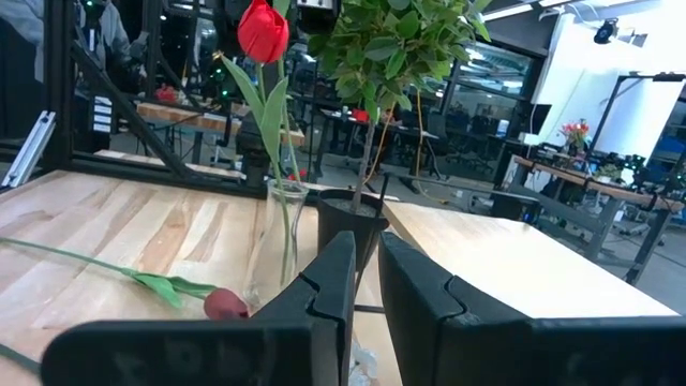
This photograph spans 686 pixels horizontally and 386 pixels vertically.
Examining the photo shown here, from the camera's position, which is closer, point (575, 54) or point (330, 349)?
point (330, 349)

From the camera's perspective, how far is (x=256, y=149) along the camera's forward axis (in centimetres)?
71.1

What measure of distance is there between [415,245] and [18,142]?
30.87 inches

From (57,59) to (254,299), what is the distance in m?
0.559

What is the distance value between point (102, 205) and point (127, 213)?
49mm

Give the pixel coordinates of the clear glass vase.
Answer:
(281, 246)

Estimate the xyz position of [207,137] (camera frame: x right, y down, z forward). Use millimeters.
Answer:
(-624, -246, 1627)

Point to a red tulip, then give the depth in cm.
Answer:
[263, 30], 27.7 cm

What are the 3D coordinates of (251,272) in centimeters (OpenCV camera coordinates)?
(-12.0, 11.0, 46.7)

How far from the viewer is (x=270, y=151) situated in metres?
0.346

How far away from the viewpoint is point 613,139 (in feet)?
11.212

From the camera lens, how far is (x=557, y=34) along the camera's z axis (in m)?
4.665

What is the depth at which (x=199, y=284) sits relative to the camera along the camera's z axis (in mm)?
417

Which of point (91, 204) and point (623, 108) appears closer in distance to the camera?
point (91, 204)

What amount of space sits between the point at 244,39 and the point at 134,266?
0.310 meters

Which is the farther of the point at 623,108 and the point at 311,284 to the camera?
the point at 623,108

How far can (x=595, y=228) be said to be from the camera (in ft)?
9.260

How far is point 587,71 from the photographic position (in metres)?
4.487

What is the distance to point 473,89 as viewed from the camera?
493.9 centimetres
